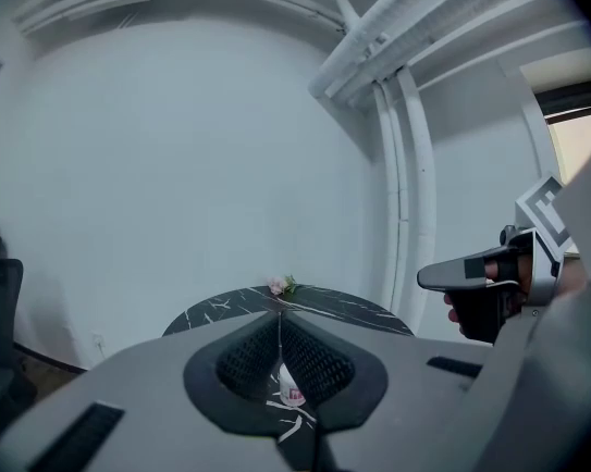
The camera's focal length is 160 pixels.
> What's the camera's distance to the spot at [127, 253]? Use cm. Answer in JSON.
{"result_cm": 58.1}
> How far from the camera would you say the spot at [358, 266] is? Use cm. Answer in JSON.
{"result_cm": 121.1}
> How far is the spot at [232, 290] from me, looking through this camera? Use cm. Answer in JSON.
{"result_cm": 80.6}
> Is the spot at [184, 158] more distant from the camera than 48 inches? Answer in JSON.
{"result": false}
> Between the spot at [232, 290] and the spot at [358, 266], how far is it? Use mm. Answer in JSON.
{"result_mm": 906}
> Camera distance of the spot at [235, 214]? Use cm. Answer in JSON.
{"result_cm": 81.4}
